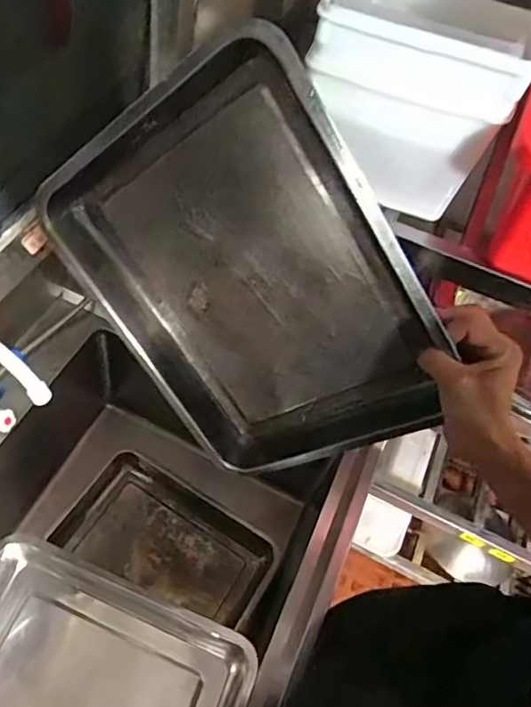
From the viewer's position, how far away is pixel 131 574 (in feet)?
3.177

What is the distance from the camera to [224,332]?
1.936 feet

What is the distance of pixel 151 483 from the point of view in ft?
3.462

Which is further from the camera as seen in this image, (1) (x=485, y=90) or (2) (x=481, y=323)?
(1) (x=485, y=90)

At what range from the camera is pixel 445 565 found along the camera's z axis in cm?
137.6

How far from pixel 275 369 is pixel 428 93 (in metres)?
0.326

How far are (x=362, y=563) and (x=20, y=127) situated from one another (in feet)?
4.544

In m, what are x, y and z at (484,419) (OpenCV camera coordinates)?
(0.186, 0.059, 0.495)

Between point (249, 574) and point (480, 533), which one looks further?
point (480, 533)

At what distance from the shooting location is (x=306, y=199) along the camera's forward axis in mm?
523

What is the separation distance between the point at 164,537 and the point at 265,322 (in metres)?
0.622

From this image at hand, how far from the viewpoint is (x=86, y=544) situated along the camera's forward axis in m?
0.979

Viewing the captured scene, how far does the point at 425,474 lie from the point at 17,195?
1062mm

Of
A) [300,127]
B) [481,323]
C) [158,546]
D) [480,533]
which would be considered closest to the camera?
[300,127]

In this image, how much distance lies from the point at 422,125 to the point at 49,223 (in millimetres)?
415

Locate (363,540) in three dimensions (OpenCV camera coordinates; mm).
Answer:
(229, 460, 1339)

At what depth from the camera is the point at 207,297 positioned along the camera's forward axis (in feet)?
1.868

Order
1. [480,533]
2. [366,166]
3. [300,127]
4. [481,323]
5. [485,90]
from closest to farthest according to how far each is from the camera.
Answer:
[300,127]
[481,323]
[485,90]
[366,166]
[480,533]

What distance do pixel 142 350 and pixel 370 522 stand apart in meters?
0.929

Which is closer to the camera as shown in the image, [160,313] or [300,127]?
[300,127]

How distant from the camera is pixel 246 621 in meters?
0.993

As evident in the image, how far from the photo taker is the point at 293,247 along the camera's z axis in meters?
0.566

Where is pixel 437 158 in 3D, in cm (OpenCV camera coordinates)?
(18.9, -22.0, 65.0)
